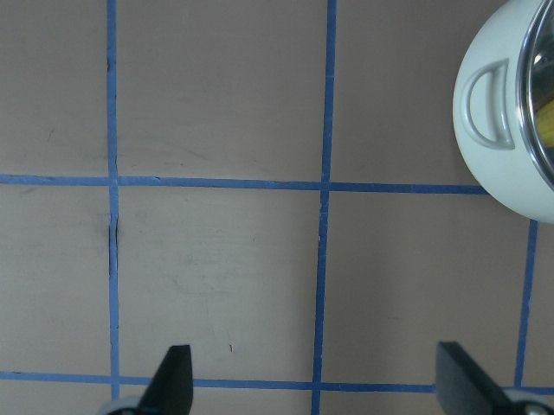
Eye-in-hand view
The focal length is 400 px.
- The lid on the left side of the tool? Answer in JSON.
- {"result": false}
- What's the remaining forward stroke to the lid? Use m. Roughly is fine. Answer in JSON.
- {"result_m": 0.16}
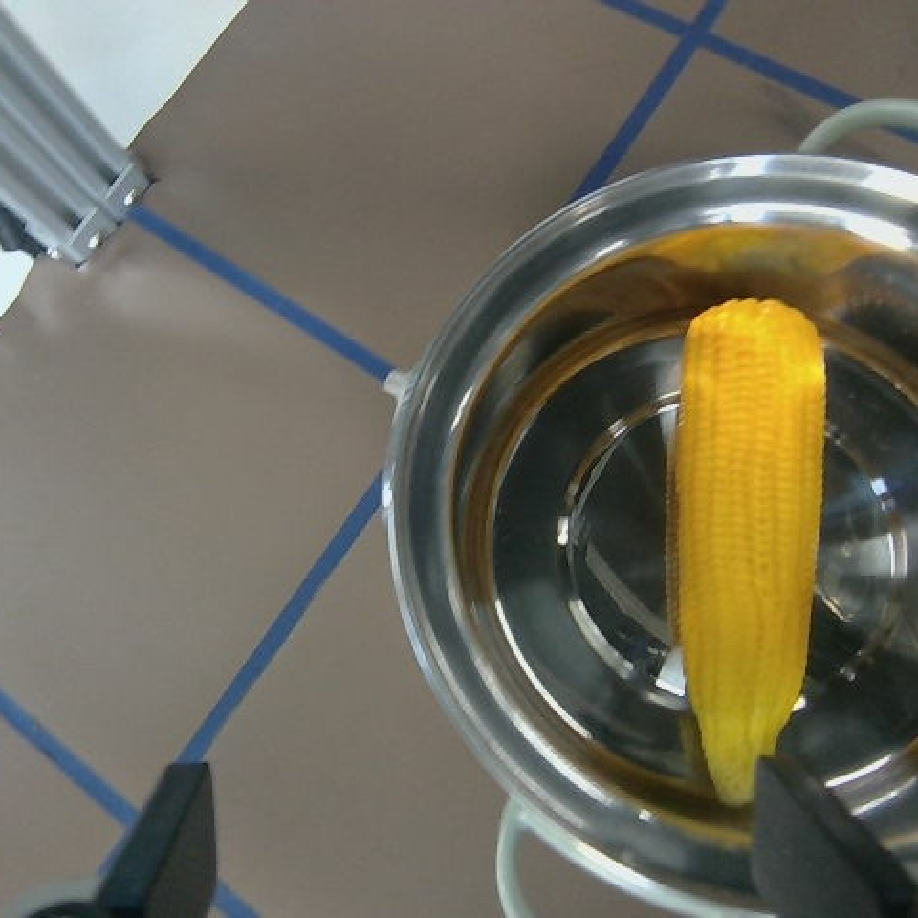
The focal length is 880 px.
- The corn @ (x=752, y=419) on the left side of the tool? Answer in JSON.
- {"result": false}
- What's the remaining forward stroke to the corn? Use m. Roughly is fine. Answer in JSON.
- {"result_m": 0.16}
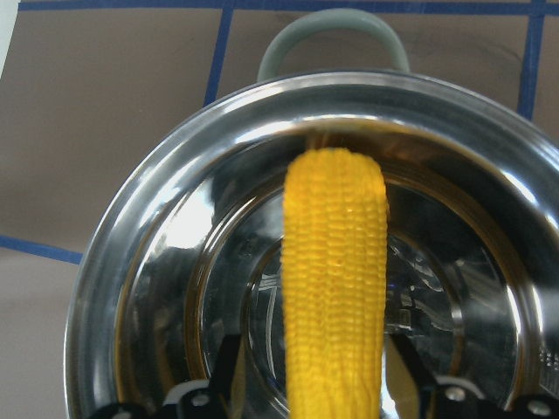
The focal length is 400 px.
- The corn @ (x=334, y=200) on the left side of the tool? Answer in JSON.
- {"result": false}
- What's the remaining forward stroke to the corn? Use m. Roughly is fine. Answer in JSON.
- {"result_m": 0.04}
